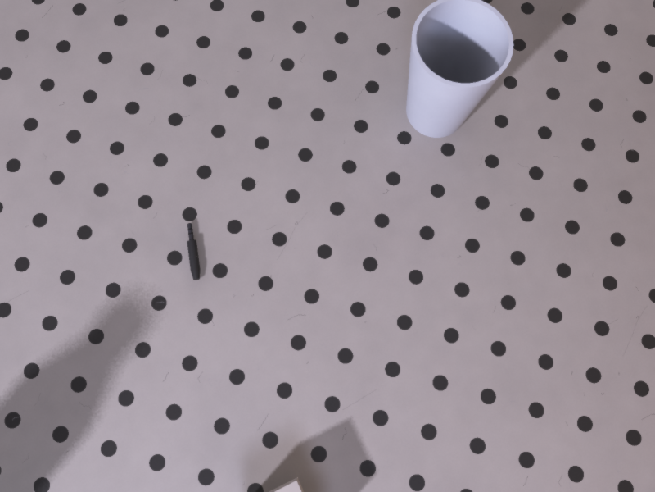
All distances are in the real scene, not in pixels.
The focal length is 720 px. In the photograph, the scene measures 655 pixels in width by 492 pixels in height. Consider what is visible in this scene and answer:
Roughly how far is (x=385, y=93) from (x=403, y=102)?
0.016 metres

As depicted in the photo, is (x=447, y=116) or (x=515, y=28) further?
(x=515, y=28)

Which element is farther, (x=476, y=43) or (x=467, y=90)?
(x=476, y=43)

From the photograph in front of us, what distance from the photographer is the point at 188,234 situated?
21.29 inches

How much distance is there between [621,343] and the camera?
532 millimetres

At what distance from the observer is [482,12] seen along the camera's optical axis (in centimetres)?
49.0

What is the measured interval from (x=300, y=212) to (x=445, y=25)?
17.3cm

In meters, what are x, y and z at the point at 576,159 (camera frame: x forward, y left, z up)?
(0.570, -0.198, 0.069)

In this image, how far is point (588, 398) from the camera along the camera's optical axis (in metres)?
0.522

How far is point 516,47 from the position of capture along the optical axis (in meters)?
0.594

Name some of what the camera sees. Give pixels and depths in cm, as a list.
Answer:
- cup (454,56): 54.1 cm
- plug (193,254): 53.4 cm

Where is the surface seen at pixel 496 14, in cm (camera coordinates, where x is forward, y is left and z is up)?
(48.3, -11.4, 15.5)

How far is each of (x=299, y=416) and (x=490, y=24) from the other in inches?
11.99

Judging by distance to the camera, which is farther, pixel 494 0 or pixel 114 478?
pixel 494 0

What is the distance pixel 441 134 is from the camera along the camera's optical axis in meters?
0.562

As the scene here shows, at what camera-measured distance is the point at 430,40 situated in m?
0.519

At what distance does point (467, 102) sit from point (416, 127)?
7.4cm

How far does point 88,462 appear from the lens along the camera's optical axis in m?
0.501
